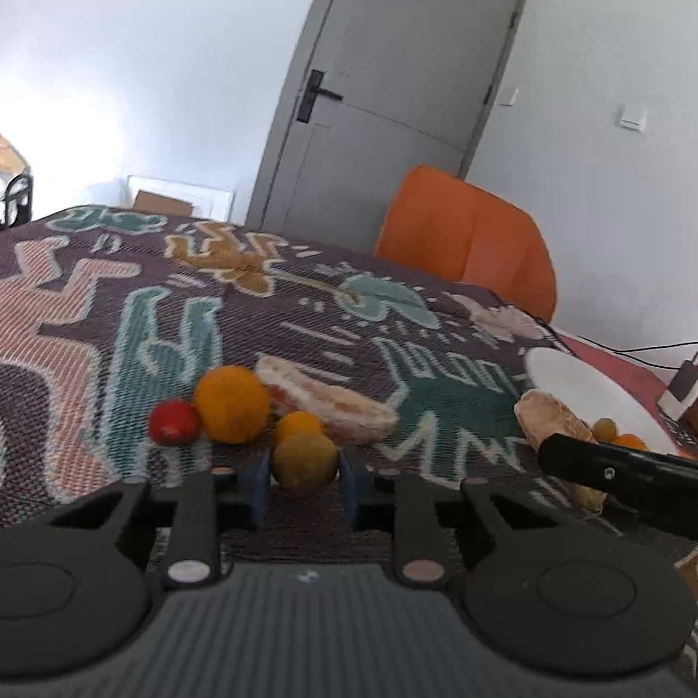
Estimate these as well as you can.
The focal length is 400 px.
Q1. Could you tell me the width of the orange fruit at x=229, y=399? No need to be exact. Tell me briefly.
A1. About 33 millimetres across.

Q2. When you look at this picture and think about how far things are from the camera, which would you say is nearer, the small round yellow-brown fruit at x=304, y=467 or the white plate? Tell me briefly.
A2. The small round yellow-brown fruit is nearer.

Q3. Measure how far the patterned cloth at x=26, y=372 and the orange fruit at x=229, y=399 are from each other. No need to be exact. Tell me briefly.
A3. I'd say 114 millimetres.

